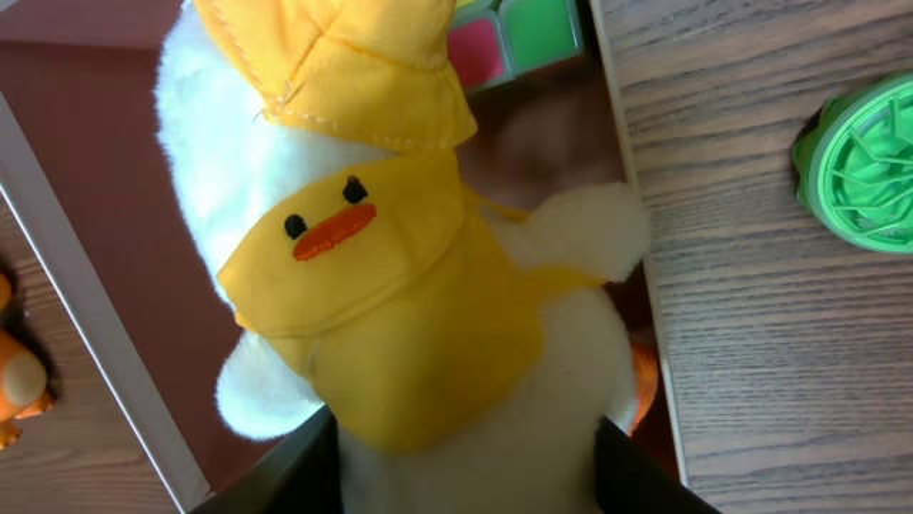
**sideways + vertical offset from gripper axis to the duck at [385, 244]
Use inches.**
Left: 0.4 in, up: 1.7 in.

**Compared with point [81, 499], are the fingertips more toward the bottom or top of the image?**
Top.

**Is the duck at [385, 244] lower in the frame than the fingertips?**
No.

